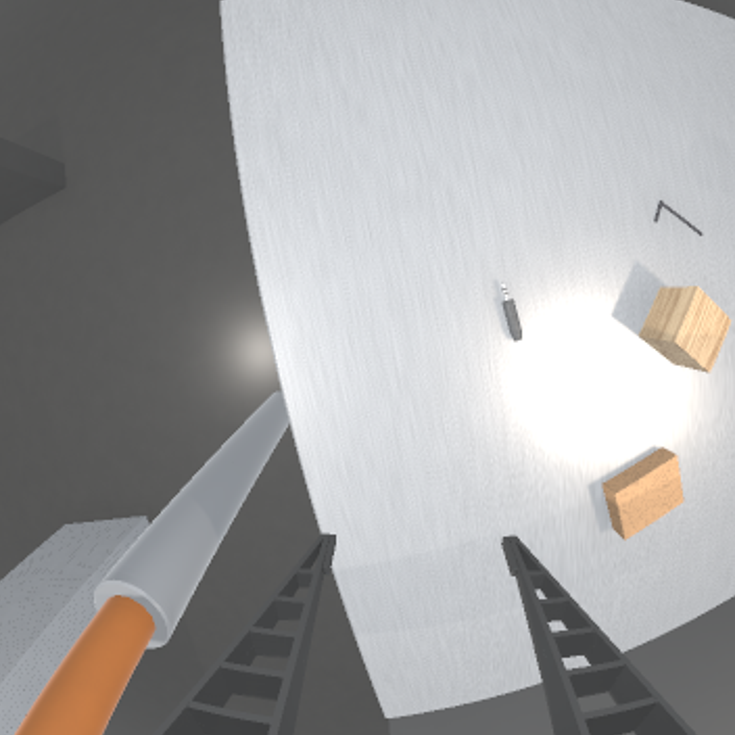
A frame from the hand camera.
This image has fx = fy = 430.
Q: I'd like the distance from the camera to the spot at pixel 512,506. Give it in m.
A: 0.335
Q: Estimate the camera's range to the spot at pixel 717,416. Give it in m.
A: 0.327
Q: What's the depth to the box near 644,491? Give it in m.
A: 0.310
Q: What depth does the camera see the cube near 685,326 at? Give it in m.
A: 0.263
Q: In this image, is the spot at pixel 658,512 over 0.5 m away from the camera?
A: no
